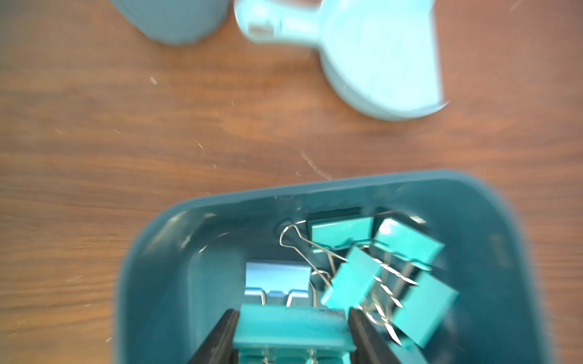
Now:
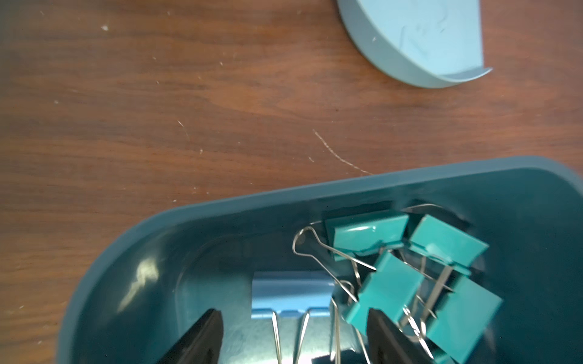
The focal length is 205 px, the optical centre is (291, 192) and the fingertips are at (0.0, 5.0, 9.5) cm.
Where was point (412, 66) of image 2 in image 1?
[375, 105]
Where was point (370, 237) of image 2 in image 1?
[342, 235]
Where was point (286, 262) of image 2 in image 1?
[273, 252]
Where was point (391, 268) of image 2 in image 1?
[356, 259]
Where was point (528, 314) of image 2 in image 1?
[479, 304]
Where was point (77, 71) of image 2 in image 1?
[132, 110]
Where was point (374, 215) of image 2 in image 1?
[346, 217]
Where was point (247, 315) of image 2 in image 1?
[241, 292]
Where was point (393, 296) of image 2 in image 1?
[361, 284]
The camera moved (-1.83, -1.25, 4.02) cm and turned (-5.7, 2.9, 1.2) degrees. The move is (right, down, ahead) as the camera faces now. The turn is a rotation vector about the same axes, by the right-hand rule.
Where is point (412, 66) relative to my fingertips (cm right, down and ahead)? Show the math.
Match in image 1: (375, 105)
Lens distortion: small
Corrected for the turn = (375, 105) rotated by (5.7, -2.9, -1.2) degrees = (365, 80)
Shift in x = 365 - 412 = -47 px
Pixels from centre = 365 - 291 = 74 px
Depth = (focal length * move right - pixels from centre * move ahead) / shift = (205 * (-1.83) - 74 * 4.02) / (-47) = (-375.15 - 297.48) / (-47) = -672.63 / (-47) = 14.3 cm
Right of the camera: about 8.5 cm
Down from the camera: about -8.3 cm
From the fingertips = (right, down, depth) - fingertips = (8.5, -8.3, 14.3) - (0.0, 5.0, 9.5) = (8.5, -13.3, 4.8) cm
Between the fingers? no
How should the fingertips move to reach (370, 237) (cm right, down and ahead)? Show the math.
Match in image 1: (342, 235)
Lens distortion: small
Corrected for the turn = (342, 235) rotated by (5.7, -2.9, -1.2) degrees = (331, 213)
Shift in x = 331 - 370 = -39 px
Pixels from centre = 331 - 291 = 40 px
Depth = (focal length * move right - pixels from centre * move ahead) / shift = (205 * (-1.83) - 40 * 4.02) / (-39) = (-375.15 - 160.8) / (-39) = -535.95 / (-39) = 13.7 cm
Right of the camera: about 5.3 cm
Down from the camera: about 2.8 cm
From the fingertips = (right, down, depth) - fingertips = (5.3, 2.8, 13.7) - (0.0, 5.0, 9.5) = (5.3, -2.2, 4.2) cm
Between the fingers? no
